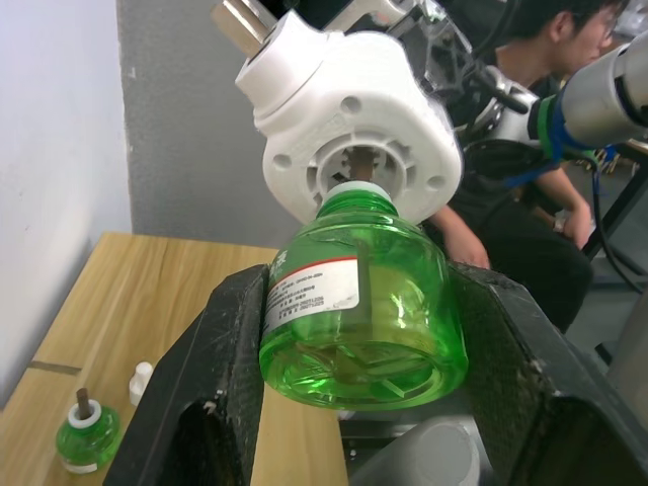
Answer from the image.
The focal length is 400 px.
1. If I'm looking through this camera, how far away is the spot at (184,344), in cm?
In this image, the depth of the spot at (184,344) is roughly 6.7 cm.
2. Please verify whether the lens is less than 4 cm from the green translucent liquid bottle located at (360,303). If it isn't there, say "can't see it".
no
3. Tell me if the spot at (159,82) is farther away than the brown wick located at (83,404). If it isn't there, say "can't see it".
yes
